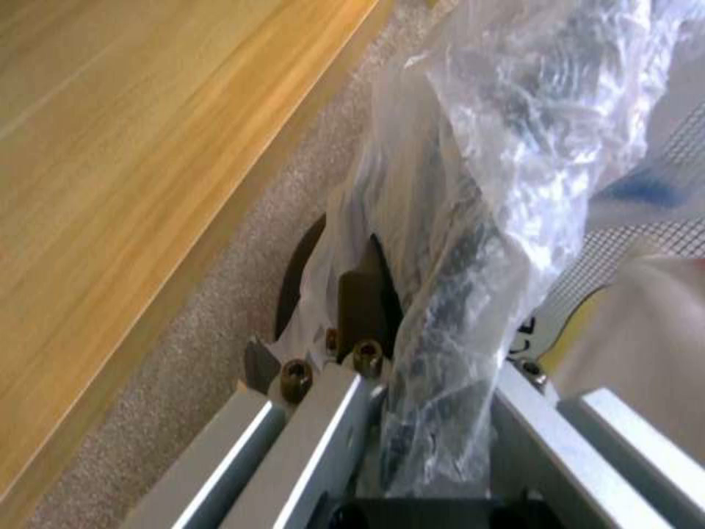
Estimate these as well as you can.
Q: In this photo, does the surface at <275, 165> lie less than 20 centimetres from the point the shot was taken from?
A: No.
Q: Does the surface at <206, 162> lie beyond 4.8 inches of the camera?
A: Yes.
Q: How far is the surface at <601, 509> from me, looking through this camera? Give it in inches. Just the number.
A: 2.4
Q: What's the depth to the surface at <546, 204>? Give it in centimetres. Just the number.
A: 9.2
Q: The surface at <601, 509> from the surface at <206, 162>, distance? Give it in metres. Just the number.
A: 0.284
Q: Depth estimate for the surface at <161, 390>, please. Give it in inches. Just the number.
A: 12.5
